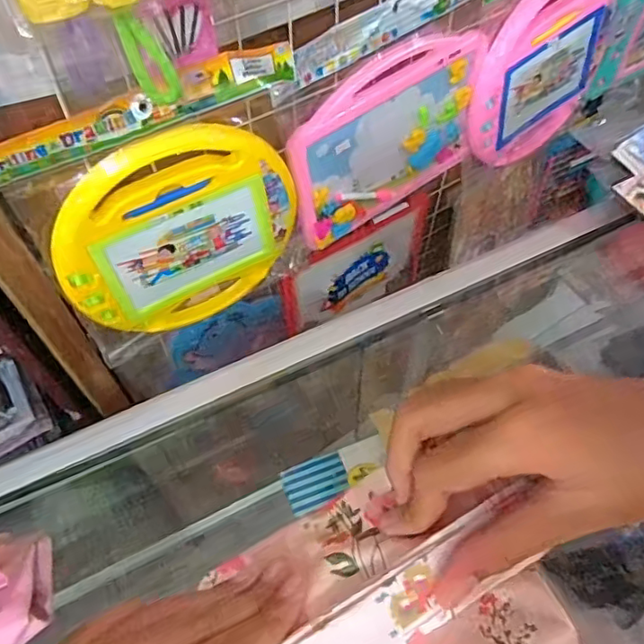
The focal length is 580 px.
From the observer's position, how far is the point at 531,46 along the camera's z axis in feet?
2.561

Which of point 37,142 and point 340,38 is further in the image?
point 340,38

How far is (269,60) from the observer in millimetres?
562

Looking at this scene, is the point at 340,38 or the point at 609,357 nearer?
the point at 340,38

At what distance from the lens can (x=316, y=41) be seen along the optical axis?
594 millimetres

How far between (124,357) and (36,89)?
369mm

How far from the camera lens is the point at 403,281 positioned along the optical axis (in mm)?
1063

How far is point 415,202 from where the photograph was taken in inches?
36.59

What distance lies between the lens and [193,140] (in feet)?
1.935

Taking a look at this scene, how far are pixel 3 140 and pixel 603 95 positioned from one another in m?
0.943

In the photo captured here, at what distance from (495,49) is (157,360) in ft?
2.039

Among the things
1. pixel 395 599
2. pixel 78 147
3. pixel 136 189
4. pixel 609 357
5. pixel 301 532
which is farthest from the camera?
pixel 609 357

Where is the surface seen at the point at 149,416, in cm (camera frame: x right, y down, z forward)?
(-31.0, 16.9, 104.3)

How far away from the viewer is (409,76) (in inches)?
28.10

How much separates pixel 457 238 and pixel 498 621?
0.897m

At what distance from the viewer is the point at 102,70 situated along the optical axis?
1.633 feet

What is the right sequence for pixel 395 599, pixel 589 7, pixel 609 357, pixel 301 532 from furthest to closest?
pixel 589 7, pixel 609 357, pixel 301 532, pixel 395 599

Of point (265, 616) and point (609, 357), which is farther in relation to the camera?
point (609, 357)

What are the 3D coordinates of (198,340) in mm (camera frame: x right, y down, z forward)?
(-182, 28, 852)

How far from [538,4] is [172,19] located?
49.2 cm

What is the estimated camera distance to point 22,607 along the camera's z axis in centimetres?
38.6

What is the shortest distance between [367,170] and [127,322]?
370 mm

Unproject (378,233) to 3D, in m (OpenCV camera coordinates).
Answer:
(0.091, -0.142, 0.934)
